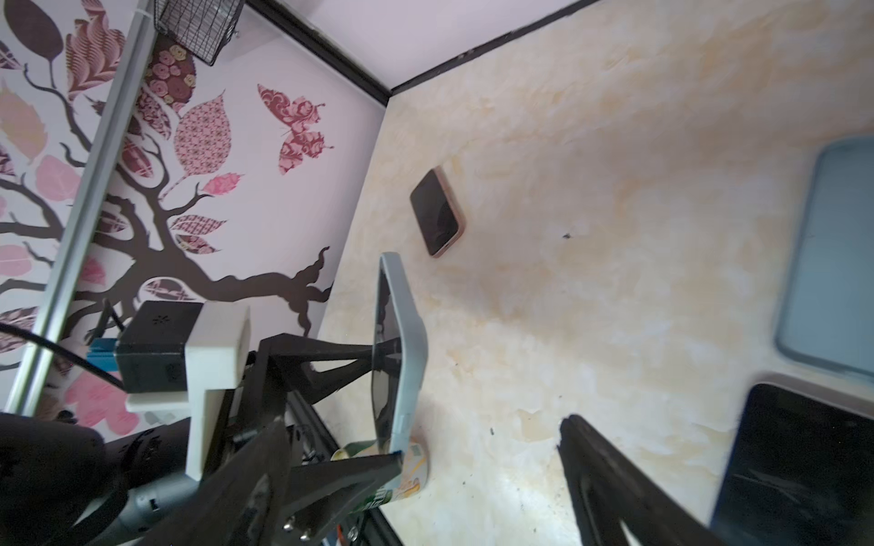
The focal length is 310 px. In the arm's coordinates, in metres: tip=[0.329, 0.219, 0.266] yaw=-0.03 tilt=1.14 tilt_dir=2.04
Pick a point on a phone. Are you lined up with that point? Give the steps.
Phone: pixel (435, 207)
Where the gripper would land if it went straight down: (646, 432)
Error right in the picture: about -0.216 m
Error up in the picture: about 0.309 m
Picture right, in the arm's axes = (cos(yaw), sin(yaw)) = (cos(-0.03), sin(-0.03)) = (1.000, -0.030)
Picture up, in the arm's axes = (-sin(yaw), cos(yaw)) = (0.030, 1.000)
Move = error right * picture right + error up * picture up = -0.216 * (1.000, -0.030) + 0.309 * (0.030, 1.000) = (-0.207, 0.315) m
Target = tip + move = (0.329, 0.219) + (-0.207, 0.315) = (0.122, 0.534) m
Distance to move = sqrt((-0.207)^2 + 0.315^2) = 0.377 m
Lined up (within 0.02 m)? 0.377 >= 0.02, so no
